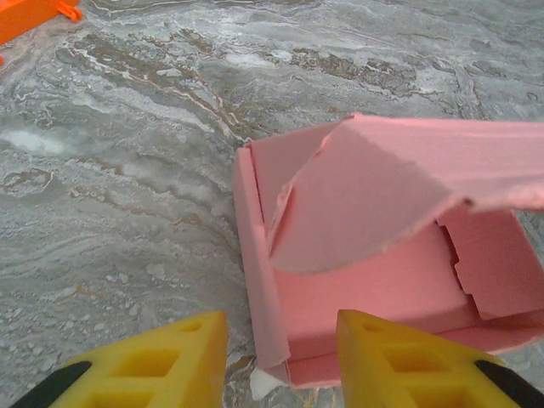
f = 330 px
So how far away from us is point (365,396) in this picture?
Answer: Maybe 6.5 cm.
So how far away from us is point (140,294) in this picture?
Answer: Maybe 16.3 cm.
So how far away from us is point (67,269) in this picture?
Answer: Maybe 16.0 cm.
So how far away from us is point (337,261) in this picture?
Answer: Maybe 6.8 cm.
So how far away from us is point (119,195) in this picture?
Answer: Maybe 18.4 cm.
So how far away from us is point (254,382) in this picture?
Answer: Maybe 15.7 cm.
